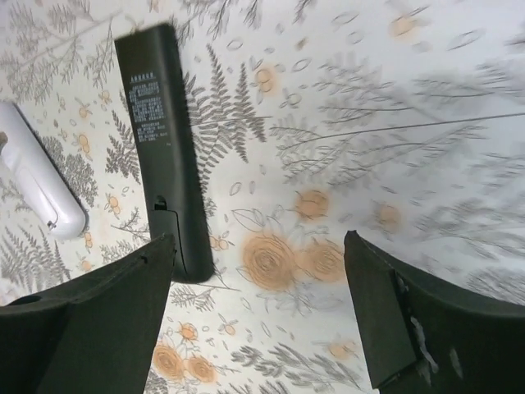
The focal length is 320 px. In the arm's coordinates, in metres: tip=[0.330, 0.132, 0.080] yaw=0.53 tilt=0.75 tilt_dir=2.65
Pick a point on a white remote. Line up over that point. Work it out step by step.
White remote: pixel (41, 185)
Going straight down, the gripper lands at: (304, 207)
Error right in the image ≈ -0.247 m
Error up in the image ≈ -0.004 m
Image right, in the arm's axes = (cos(yaw), sin(yaw)) = (cos(0.53), sin(0.53)) = (0.863, 0.506)
Image up, in the arm's axes = (-sin(yaw), cos(yaw)) = (-0.506, 0.863)
Move = error right × image right + error up × image up = -0.247 × (0.863, 0.506) + (-0.004) × (-0.506, 0.863) = (-0.211, -0.128) m
New position = tip + move = (0.330, 0.132) + (-0.211, -0.128) = (0.119, 0.004) m
Length of the move = √((-0.211)² + (-0.128)²) = 0.247 m
Lined up before the move (within 0.02 m)? 0.247 ≥ 0.02, so no
